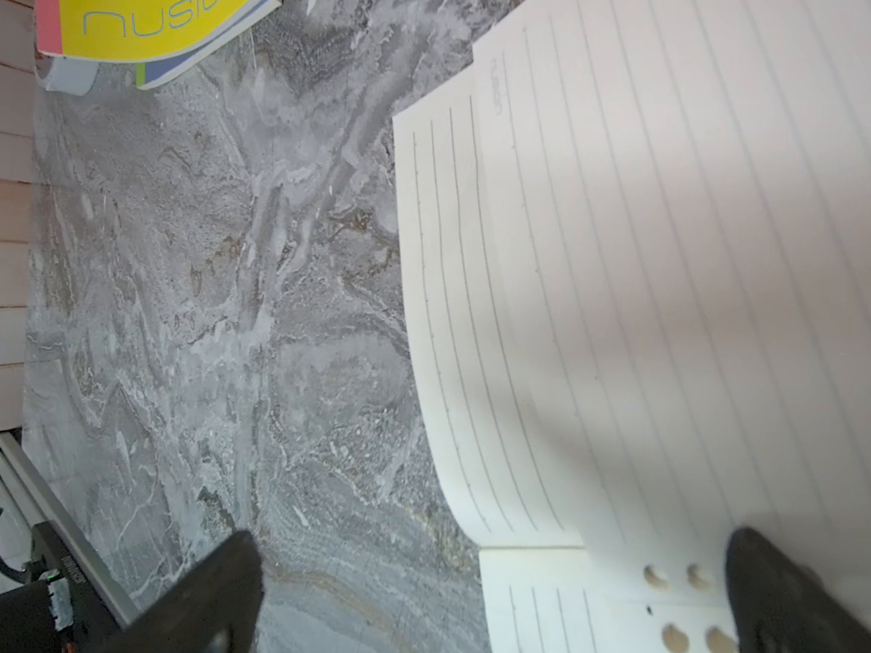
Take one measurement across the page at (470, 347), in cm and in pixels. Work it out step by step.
Physical size ~ 13.9 cm
Opposite edges: (414, 104), (516, 545)
Apparent size = sqrt((516 - 414)**2 + (545 - 104)**2) = 453 px
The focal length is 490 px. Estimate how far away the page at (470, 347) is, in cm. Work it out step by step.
Distance from the camera = focal length * physical size / apparent size = 490 * 13.9 / 453 = 15.0 cm
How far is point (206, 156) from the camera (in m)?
0.270
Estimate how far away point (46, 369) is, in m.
0.452
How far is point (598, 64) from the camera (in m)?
0.126
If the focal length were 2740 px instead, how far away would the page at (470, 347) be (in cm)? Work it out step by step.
Distance from the camera = focal length * physical size / apparent size = 2740 * 13.9 / 453 = 84.1 cm
